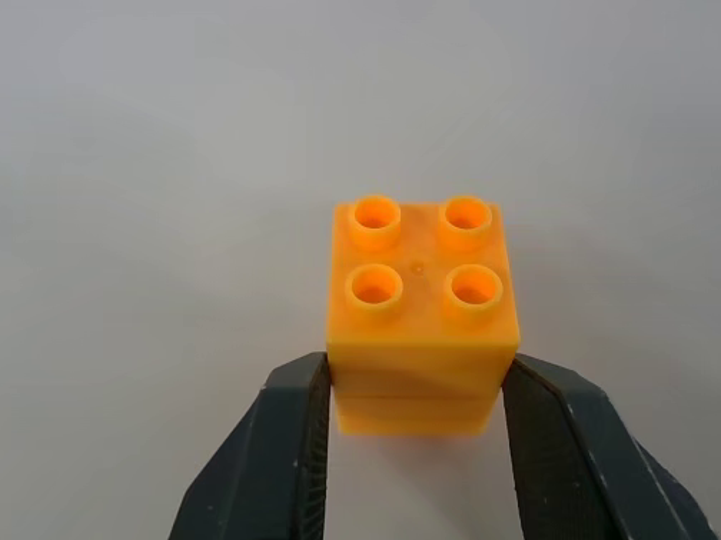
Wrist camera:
(1) How wide is the cube from the gripper's point of view?
Solution: 31 millimetres.
